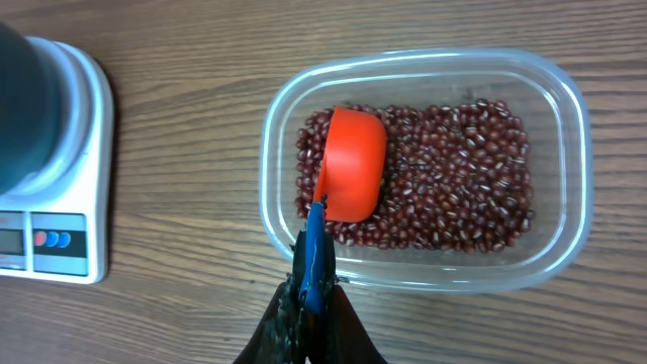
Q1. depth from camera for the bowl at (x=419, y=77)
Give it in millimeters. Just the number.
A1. 177

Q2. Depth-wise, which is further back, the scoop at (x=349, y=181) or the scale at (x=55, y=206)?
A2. scale

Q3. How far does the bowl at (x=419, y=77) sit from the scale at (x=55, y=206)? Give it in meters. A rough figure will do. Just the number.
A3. 0.32

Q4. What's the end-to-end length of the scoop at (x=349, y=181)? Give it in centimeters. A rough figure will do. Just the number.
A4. 6

